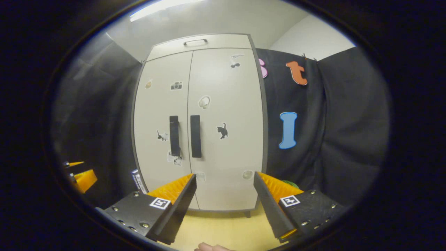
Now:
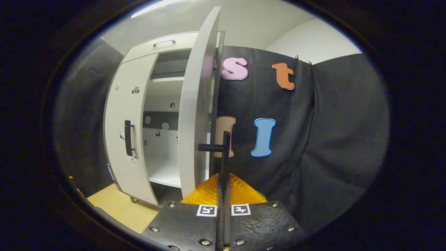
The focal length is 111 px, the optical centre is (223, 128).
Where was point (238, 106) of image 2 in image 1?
hidden
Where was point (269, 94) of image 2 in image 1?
[288, 90]
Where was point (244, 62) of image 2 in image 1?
[262, 63]
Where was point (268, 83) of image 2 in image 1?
[285, 80]
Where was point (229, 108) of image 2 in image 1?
hidden
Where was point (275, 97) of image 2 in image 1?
[293, 93]
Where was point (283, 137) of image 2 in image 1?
[304, 128]
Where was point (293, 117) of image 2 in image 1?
[310, 109]
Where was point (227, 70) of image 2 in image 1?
hidden
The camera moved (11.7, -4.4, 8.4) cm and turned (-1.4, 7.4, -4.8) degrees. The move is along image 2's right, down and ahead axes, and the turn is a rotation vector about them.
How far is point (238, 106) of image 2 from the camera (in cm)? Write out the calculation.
In image 1: hidden, so can't triangulate
Estimated depth ≈ 69.7 cm
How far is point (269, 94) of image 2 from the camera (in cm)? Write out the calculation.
In image 1: (288, 90)
Lens distortion: too large to triangulate
Estimated depth ≈ 68.7 cm
